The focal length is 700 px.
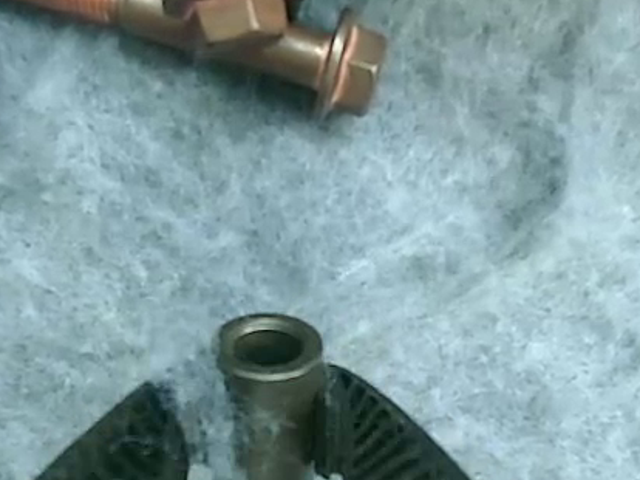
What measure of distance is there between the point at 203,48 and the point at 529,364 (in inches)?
3.48

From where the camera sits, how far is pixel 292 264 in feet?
0.45

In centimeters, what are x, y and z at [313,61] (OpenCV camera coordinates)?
(-0.1, -3.0, 11.8)

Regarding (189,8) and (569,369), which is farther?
(569,369)

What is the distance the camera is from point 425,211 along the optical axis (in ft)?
0.45

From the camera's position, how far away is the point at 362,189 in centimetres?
13.5

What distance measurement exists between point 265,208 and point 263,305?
0.02m

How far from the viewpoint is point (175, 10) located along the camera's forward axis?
112 millimetres

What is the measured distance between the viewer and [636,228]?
0.449 feet

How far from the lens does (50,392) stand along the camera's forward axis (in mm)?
147

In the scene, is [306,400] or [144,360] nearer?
[306,400]

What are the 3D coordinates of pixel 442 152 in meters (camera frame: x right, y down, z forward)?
(0.023, -0.017, 0.133)

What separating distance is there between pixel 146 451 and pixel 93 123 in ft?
0.21

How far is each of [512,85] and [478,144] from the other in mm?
12

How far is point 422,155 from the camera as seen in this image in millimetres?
133

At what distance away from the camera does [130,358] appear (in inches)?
5.69
